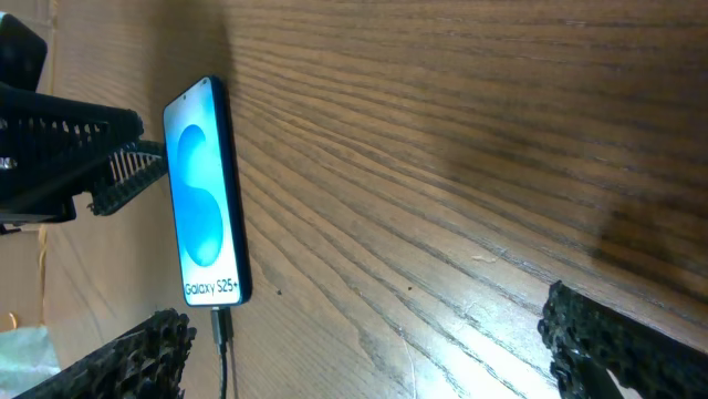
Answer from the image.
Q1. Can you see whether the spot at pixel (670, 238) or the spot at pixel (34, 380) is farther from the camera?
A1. The spot at pixel (34, 380)

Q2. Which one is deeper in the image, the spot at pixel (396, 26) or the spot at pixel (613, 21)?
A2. The spot at pixel (396, 26)

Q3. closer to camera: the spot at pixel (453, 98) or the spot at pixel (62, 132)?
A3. The spot at pixel (453, 98)

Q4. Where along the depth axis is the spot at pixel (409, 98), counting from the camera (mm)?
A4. 154 millimetres

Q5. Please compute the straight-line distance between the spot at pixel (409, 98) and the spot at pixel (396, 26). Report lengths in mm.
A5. 34 millimetres

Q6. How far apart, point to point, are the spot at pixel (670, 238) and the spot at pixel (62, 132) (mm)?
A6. 272 millimetres

